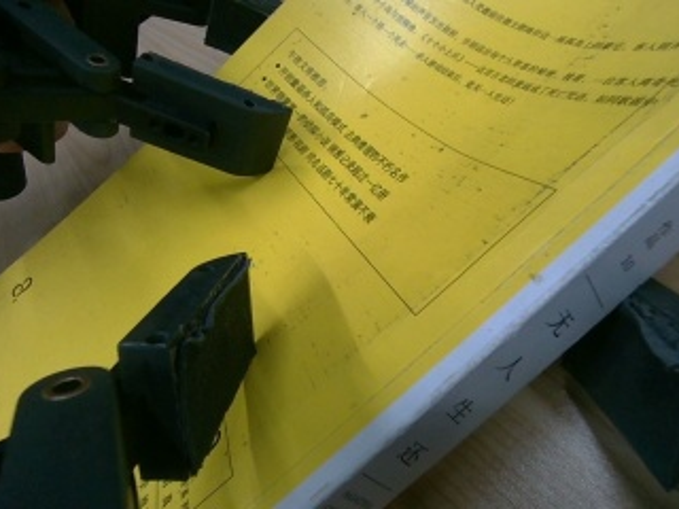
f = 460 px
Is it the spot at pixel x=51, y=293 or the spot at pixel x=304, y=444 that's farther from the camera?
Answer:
The spot at pixel x=51, y=293.
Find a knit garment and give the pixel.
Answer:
Knit garment not found.
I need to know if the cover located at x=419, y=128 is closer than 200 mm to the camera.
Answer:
Yes.
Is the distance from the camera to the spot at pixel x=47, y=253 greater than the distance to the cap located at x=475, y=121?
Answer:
No cap visible.
